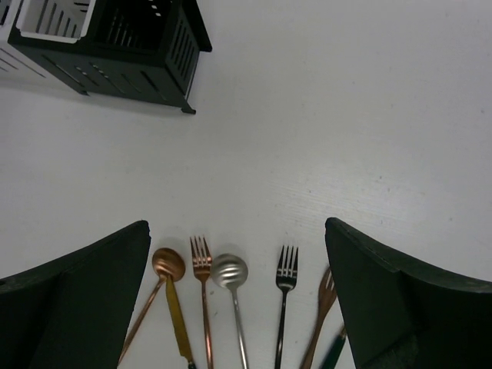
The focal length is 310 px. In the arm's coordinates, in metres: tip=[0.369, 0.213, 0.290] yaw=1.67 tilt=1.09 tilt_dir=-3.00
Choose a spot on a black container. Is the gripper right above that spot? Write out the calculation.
Black container: at (131, 49)
Going straight down, the gripper lands at: (262, 242)
Error right in the picture ≈ -0.126 m
Error up in the picture ≈ 0.195 m
Picture right, in the arm's axes = (cos(yaw), sin(yaw)) = (cos(1.67), sin(1.67)) = (-0.099, 0.995)
Picture up, in the arm's axes = (-sin(yaw), cos(yaw)) = (-0.995, -0.099)
Move = error right × picture right + error up × picture up = -0.126 × (-0.099, 0.995) + 0.195 × (-0.995, -0.099) = (-0.182, -0.145) m
Goal = tip + move = (0.369, 0.213) + (-0.182, -0.145) = (0.187, 0.068) m
Length of the move = √((-0.182)² + (-0.145)²) = 0.233 m
Lined up (within 0.02 m)? 0.233 ≥ 0.02, so no
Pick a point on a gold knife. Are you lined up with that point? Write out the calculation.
Gold knife: at (174, 307)
Going straight down, the gripper lands at: (262, 242)
Error right in the picture ≈ -0.116 m
Error up in the picture ≈ -0.083 m
Picture right, in the arm's axes = (cos(yaw), sin(yaw)) = (cos(1.67), sin(1.67)) = (-0.099, 0.995)
Picture up, in the arm's axes = (-sin(yaw), cos(yaw)) = (-0.995, -0.099)
Move = error right × picture right + error up × picture up = -0.116 × (-0.099, 0.995) + (-0.083) × (-0.995, -0.099) = (0.094, -0.107) m
Goal = tip + move = (0.369, 0.213) + (0.094, -0.107) = (0.463, 0.106) m
Length of the move = √(0.094² + (-0.107)²) = 0.142 m
Lined up (within 0.02 m)? 0.142 ≥ 0.02, so no
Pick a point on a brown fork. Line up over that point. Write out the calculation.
Brown fork: at (202, 259)
Going straight down, the gripper lands at: (262, 242)
Error right in the picture ≈ -0.079 m
Error up in the picture ≈ -0.022 m
Picture right, in the arm's axes = (cos(yaw), sin(yaw)) = (cos(1.67), sin(1.67)) = (-0.099, 0.995)
Picture up, in the arm's axes = (-sin(yaw), cos(yaw)) = (-0.995, -0.099)
Move = error right × picture right + error up × picture up = -0.079 × (-0.099, 0.995) + (-0.022) × (-0.995, -0.099) = (0.030, -0.076) m
Goal = tip + move = (0.369, 0.213) + (0.030, -0.076) = (0.399, 0.137) m
Length of the move = √(0.030² + (-0.076)²) = 0.082 m
Lined up before the move (within 0.02 m)? 0.082 ≥ 0.02, so no
